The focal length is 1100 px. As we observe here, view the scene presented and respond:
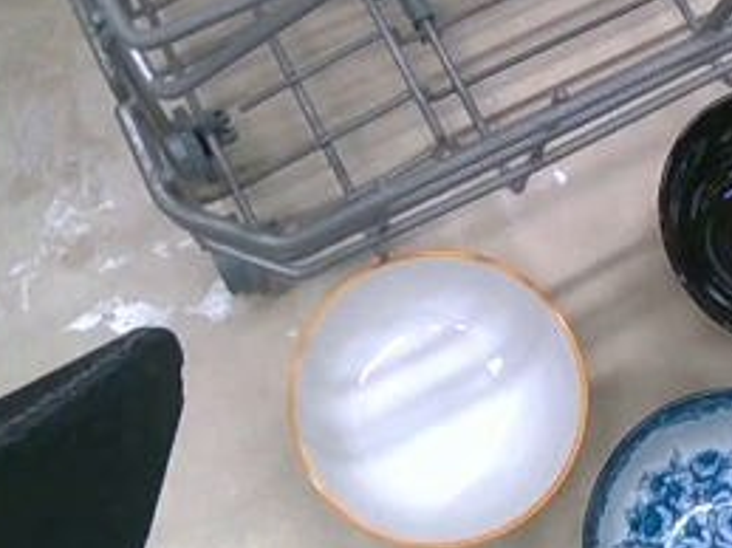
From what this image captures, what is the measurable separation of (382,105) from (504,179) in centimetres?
6.4

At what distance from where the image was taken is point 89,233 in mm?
495

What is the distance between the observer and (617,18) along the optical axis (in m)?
0.502

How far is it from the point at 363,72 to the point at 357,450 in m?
0.168

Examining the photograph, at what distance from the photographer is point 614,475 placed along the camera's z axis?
0.421 m

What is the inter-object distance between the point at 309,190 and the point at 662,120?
0.540ft

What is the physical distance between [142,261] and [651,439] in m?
0.226

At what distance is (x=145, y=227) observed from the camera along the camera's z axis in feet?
1.623

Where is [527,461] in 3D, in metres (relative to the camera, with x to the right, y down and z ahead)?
(0.065, 0.074, 0.442)

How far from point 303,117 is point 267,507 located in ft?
0.547

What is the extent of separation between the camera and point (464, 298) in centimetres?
45.3

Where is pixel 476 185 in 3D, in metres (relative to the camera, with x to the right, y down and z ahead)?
(0.049, -0.039, 0.483)

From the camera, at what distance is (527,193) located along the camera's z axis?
1.613ft

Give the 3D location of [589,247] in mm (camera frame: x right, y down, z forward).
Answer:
(100, -12, 486)

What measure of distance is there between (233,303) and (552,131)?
0.593ft

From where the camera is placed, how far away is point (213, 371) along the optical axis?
482 millimetres

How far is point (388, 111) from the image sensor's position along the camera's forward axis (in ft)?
1.552

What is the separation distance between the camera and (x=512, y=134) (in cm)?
34.5
